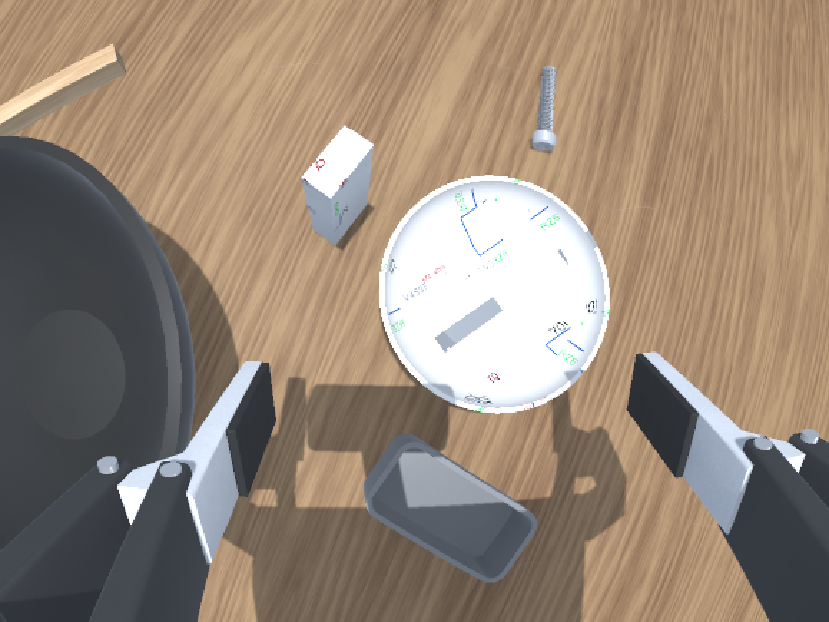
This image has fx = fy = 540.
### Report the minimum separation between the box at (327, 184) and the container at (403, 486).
approx. 9 centimetres

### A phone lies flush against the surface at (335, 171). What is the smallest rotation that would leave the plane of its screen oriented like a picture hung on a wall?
approx. 90 degrees

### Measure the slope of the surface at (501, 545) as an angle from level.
approx. 90 degrees

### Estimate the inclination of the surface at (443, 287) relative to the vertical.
approx. 90 degrees

